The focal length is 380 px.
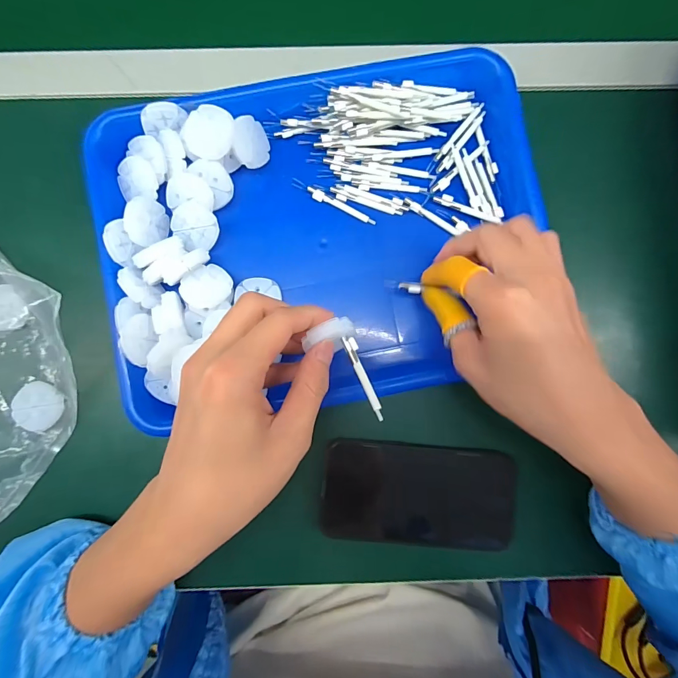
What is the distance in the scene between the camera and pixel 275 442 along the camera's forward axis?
0.660 ft

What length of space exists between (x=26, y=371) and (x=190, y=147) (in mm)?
216

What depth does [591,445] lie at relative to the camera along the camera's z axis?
219 mm

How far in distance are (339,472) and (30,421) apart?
0.374 m

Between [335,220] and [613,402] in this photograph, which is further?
[335,220]

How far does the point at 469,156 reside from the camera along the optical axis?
303 millimetres

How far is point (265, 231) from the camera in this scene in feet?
0.968

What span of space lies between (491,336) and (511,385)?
31 mm

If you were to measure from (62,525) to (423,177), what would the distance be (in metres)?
0.381

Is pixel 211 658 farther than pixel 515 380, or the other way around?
pixel 211 658

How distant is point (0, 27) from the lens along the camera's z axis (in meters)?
0.447

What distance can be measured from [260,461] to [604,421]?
0.196 metres

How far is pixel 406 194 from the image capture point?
30.1 centimetres

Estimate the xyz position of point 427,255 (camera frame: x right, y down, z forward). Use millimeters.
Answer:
(69, -66, 299)

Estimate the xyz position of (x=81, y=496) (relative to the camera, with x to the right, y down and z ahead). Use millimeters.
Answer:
(-208, 127, 302)

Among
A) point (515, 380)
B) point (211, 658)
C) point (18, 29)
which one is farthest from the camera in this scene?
point (18, 29)

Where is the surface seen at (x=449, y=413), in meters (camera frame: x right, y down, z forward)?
(0.087, 0.058, 0.299)

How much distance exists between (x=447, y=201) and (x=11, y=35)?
57.6cm

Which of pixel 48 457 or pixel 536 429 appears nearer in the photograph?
pixel 536 429

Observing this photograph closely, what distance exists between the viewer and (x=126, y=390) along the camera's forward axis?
268 millimetres

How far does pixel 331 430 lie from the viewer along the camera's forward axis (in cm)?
29.6

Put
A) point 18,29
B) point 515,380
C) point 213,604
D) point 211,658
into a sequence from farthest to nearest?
1. point 18,29
2. point 213,604
3. point 211,658
4. point 515,380

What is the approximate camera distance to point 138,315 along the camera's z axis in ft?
0.879
